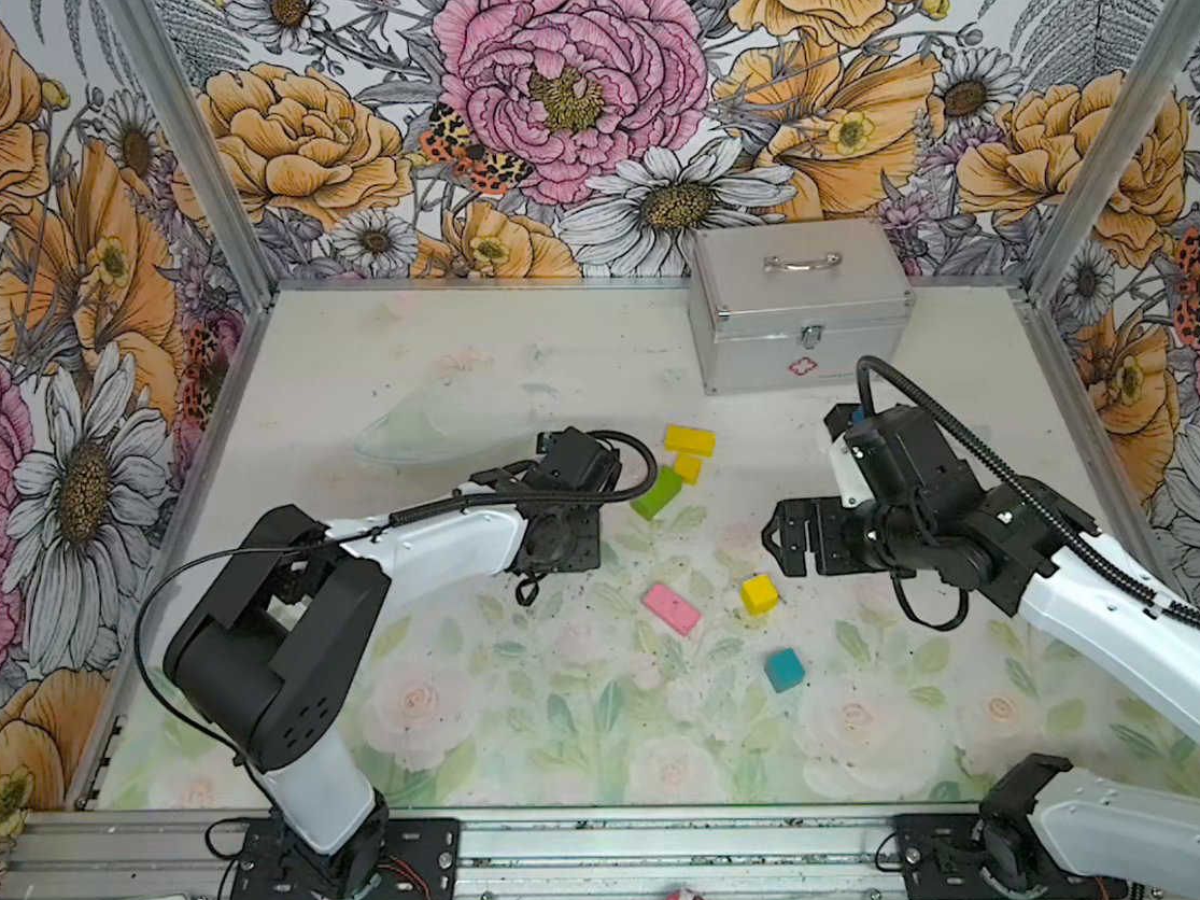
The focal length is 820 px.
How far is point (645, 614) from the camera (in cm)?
91.4
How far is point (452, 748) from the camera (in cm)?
82.6
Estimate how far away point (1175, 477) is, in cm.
99.2
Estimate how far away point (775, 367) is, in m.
1.074
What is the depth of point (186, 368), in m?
1.081
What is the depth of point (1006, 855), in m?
0.661
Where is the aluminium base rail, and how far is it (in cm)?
(790, 858), 77.1 cm
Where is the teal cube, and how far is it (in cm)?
(785, 669), 86.3 cm
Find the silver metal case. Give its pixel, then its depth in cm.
(795, 305), 101.7 cm
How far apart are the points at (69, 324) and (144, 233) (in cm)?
17.6
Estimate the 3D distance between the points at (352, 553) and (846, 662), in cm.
59.1
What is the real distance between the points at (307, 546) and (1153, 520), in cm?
101.5
